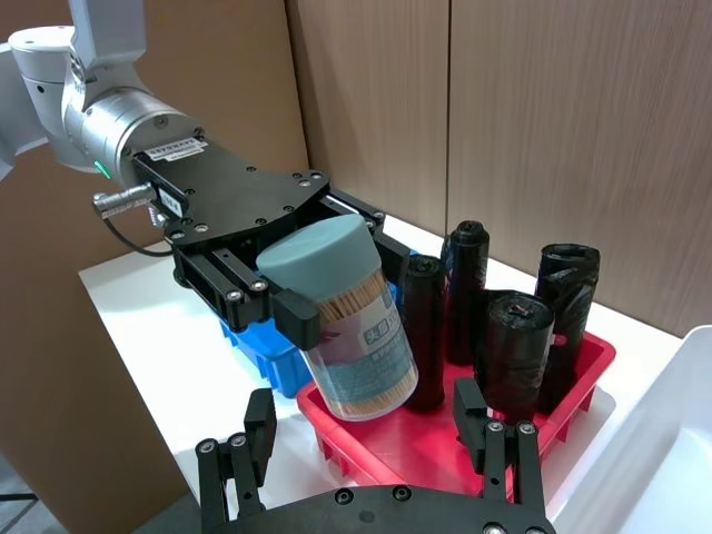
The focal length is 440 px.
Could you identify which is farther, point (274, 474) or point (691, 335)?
point (274, 474)

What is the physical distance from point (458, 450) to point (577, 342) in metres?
0.142

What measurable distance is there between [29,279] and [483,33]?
75.9 centimetres

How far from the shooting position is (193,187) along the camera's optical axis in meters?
0.213

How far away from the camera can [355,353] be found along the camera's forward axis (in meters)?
0.181

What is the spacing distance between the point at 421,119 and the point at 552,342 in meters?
0.425

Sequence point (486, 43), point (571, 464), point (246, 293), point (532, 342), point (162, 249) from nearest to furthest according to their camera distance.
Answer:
point (246, 293)
point (532, 342)
point (571, 464)
point (486, 43)
point (162, 249)

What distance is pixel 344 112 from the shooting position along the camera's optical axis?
0.819 metres

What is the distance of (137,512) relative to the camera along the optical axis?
101.0cm

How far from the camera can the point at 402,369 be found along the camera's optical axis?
193 millimetres

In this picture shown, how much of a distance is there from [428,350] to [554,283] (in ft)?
0.386

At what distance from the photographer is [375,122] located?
0.762m

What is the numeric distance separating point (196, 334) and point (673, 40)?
60.3 cm

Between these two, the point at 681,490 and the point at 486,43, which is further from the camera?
the point at 486,43

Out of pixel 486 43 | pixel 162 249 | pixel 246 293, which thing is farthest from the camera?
pixel 162 249

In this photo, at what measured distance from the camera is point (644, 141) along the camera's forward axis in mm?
443

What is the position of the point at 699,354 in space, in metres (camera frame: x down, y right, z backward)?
(0.069, 0.274, -0.345)

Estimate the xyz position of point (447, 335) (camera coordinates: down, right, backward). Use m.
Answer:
(0.073, 0.101, -0.472)

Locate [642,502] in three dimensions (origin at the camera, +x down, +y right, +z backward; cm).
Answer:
(18.5, 22.8, -34.3)

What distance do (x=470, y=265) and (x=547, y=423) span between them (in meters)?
0.152

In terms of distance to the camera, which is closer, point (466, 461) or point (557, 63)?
point (466, 461)

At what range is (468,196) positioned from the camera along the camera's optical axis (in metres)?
0.659

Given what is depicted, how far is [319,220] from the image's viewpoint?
8.95 inches
